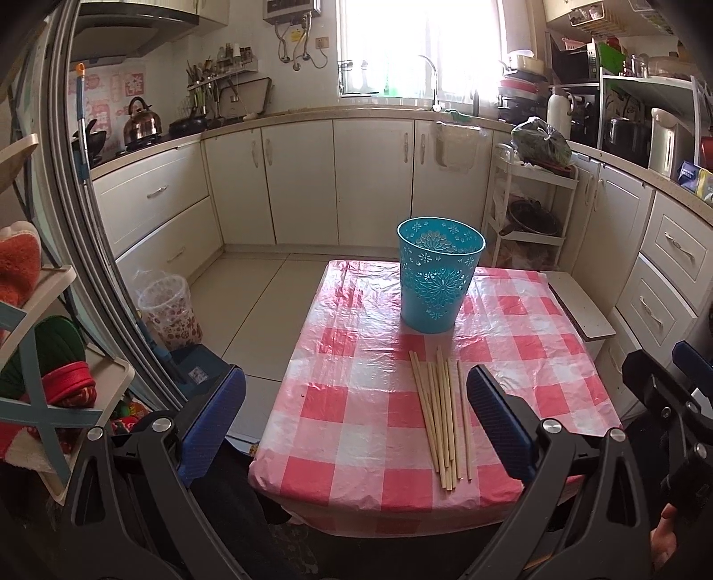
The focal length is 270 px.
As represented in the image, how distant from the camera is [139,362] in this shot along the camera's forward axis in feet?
1.514

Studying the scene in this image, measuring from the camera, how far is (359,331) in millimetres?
449

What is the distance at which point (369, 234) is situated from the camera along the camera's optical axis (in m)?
1.399

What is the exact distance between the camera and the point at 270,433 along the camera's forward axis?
0.289 metres

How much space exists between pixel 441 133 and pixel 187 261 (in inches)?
53.27

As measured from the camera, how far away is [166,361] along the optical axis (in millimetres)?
624

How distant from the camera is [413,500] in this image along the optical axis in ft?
0.734

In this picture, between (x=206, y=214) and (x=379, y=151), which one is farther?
(x=206, y=214)

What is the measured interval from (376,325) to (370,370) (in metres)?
0.095

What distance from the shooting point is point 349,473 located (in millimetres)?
255

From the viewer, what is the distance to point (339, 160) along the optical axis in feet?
3.912

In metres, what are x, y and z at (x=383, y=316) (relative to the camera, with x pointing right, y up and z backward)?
(0.051, -0.046, -0.479)

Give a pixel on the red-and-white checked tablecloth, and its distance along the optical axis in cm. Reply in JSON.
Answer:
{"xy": [352, 402], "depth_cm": 33.9}

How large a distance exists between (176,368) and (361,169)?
3.644ft

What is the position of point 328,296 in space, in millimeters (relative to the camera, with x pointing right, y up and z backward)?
(-48, -12, -517)

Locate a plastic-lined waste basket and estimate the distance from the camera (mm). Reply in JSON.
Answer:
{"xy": [170, 312], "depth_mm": 821}

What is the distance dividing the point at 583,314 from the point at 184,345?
57.67 inches

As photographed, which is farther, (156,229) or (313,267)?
(313,267)

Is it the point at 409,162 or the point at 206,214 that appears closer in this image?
the point at 409,162

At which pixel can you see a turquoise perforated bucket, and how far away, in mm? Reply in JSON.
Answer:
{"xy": [437, 281], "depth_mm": 372}

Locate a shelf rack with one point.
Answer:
(31,372)
